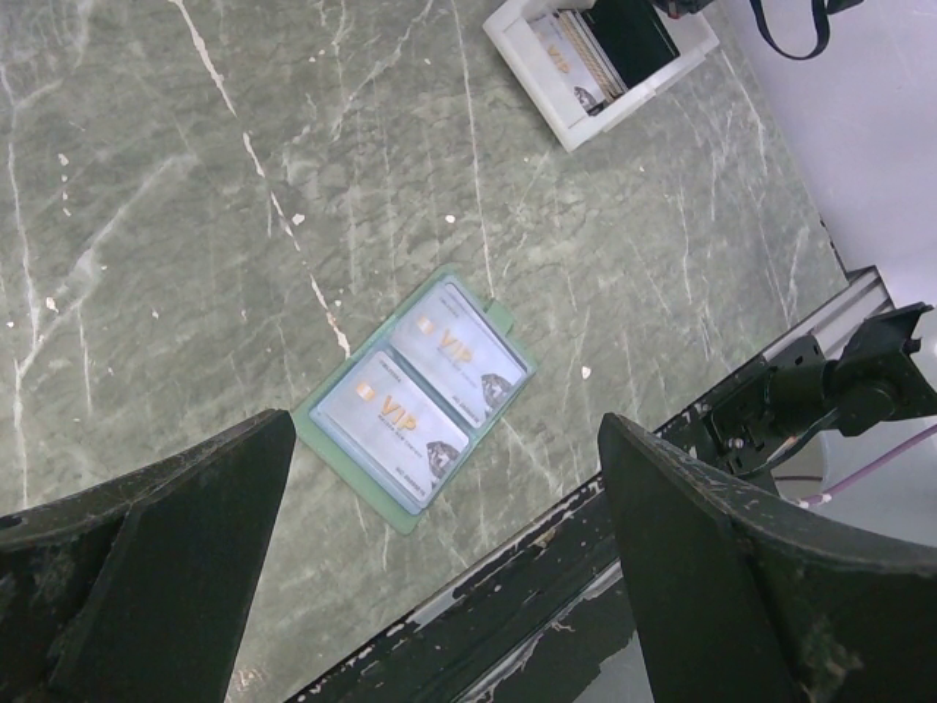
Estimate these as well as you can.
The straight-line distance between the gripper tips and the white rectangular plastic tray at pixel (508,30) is 40 cm.
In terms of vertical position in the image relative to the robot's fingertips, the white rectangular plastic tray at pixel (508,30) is further up.
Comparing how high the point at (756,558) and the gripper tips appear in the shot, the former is lower.
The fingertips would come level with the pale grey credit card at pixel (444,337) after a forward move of 18 cm.
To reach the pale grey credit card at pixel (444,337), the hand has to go left.
